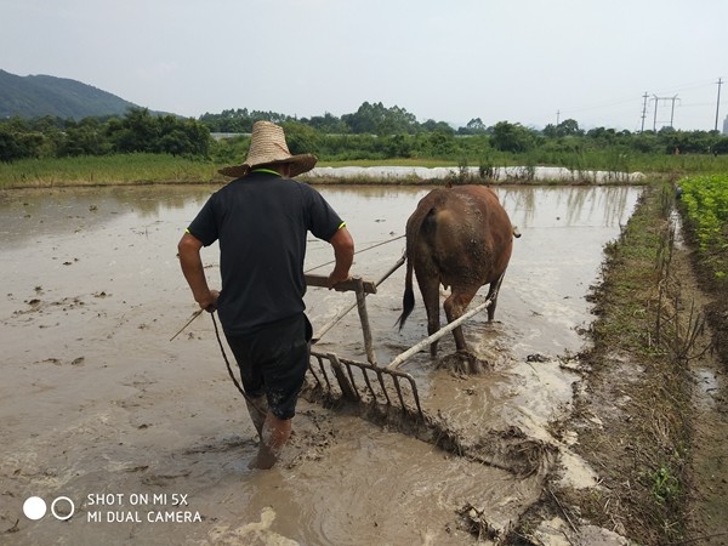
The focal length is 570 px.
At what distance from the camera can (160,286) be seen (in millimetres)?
7371

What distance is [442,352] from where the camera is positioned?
518 cm

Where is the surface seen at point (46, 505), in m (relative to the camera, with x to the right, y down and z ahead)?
(-1.62, 1.19, 2.91)

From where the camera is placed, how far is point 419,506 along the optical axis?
2.91 metres

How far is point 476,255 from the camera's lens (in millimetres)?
4613

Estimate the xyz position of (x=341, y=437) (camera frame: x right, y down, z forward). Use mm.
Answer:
(-140, 1023, 3547)

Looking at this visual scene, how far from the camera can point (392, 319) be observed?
6141 mm

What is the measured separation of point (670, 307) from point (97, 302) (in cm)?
643

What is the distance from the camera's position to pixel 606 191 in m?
18.1

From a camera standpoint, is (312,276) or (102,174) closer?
(312,276)

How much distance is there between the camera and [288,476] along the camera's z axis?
3.16 metres

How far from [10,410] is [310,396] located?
2.10m

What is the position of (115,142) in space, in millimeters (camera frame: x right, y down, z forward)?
(-12875, -6768, 29562)

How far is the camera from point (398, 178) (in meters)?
21.0

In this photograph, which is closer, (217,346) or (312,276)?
(312,276)

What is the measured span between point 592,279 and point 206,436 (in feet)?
18.8

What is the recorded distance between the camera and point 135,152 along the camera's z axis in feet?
93.6

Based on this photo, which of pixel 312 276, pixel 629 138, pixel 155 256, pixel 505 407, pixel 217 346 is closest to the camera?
pixel 312 276

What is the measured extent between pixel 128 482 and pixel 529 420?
2.55 metres

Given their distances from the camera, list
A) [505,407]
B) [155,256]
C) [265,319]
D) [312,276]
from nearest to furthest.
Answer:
[265,319] → [312,276] → [505,407] → [155,256]

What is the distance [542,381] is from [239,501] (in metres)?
2.61

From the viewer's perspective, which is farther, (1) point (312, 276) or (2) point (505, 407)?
(2) point (505, 407)

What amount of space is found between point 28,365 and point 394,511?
3.59 meters
